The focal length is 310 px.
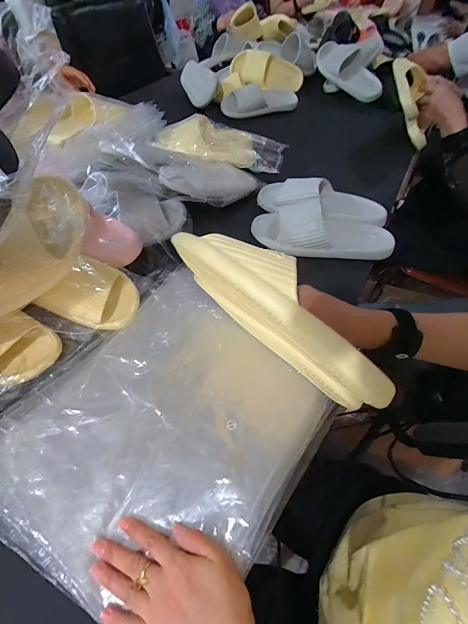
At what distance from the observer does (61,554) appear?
1.001 ft

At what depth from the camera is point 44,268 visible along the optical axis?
0.381 metres

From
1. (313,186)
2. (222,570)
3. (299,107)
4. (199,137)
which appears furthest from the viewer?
(299,107)

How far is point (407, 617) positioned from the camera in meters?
0.297

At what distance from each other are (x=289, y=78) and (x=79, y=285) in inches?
43.36

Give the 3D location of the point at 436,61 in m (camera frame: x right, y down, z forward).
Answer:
(1.058, -1.306, 1.597)

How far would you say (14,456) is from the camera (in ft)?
1.128

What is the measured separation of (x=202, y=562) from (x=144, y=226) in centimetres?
50.0

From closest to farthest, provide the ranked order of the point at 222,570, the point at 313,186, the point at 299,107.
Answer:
the point at 222,570 → the point at 313,186 → the point at 299,107

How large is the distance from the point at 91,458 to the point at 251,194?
1.983 ft

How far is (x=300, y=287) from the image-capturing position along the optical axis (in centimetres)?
37.4

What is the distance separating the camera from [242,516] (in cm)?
33.6

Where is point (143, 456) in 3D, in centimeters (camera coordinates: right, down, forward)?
(-10.8, 17.3, 36.8)

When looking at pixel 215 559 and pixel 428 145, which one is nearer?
pixel 215 559

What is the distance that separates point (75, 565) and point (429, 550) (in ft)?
1.183

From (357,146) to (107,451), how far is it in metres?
1.174

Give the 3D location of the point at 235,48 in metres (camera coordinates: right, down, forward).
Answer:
(0.007, -1.121, 1.304)

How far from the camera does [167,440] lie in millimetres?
378

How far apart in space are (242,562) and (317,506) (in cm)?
27.5

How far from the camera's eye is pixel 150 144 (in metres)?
0.751

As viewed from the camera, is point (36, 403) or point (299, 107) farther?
point (299, 107)

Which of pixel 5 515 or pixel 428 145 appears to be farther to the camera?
pixel 428 145

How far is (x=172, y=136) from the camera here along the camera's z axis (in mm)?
791
